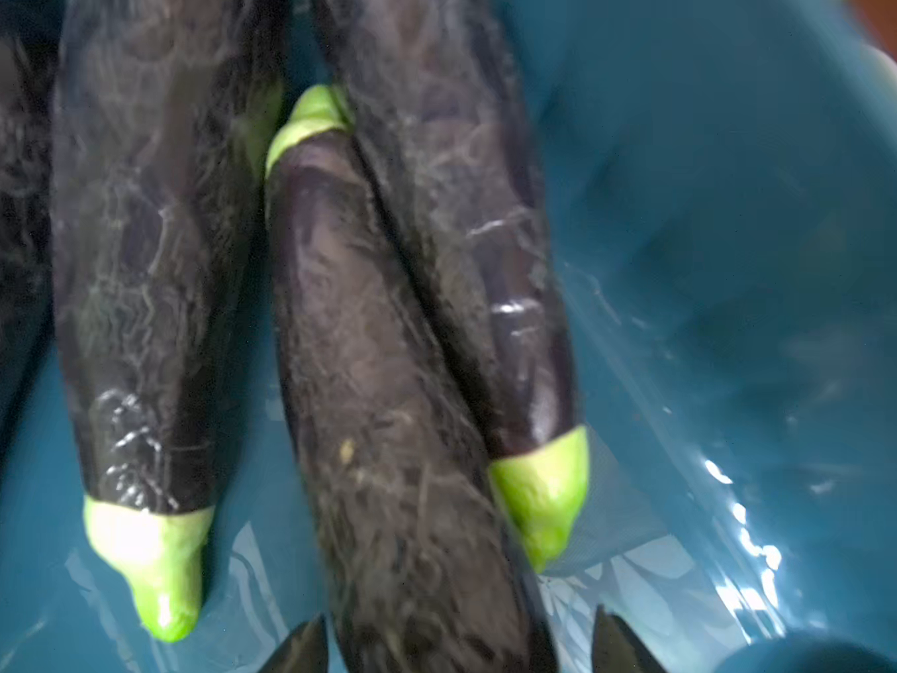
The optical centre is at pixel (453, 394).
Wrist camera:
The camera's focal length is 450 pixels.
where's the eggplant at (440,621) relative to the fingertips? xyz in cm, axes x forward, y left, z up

(-2.0, 0.3, 1.5)

